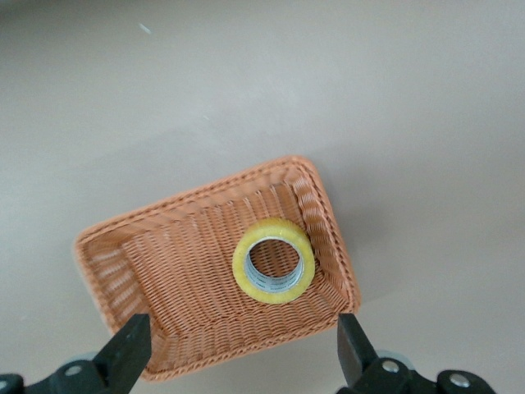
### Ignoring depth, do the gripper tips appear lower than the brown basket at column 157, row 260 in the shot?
Yes.

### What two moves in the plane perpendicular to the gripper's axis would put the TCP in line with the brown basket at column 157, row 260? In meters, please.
Move 0.152 meters left and 0.056 meters down.

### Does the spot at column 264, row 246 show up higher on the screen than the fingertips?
Yes.

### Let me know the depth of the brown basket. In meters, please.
It's about 0.480 meters away.

